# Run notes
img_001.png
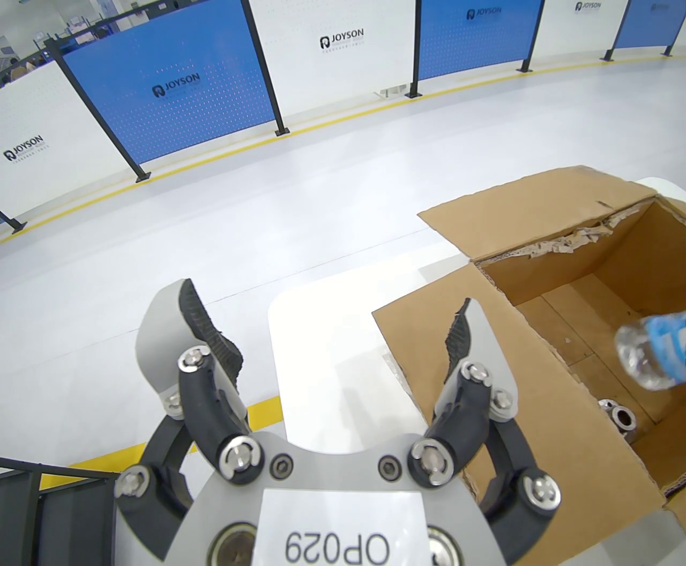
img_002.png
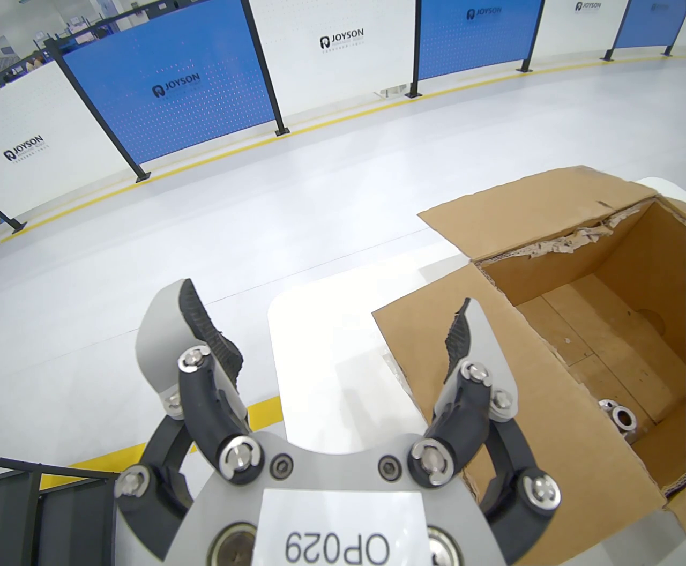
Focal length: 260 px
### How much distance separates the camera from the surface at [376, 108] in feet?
8.4 feet

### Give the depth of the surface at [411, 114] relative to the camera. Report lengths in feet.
7.7 feet

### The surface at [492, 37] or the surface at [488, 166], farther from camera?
The surface at [492, 37]

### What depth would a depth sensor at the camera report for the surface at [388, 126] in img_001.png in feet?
7.4 feet

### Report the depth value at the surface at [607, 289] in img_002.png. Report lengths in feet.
1.3 feet

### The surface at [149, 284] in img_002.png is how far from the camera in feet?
4.9 feet

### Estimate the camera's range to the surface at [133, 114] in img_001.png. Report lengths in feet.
6.7 feet

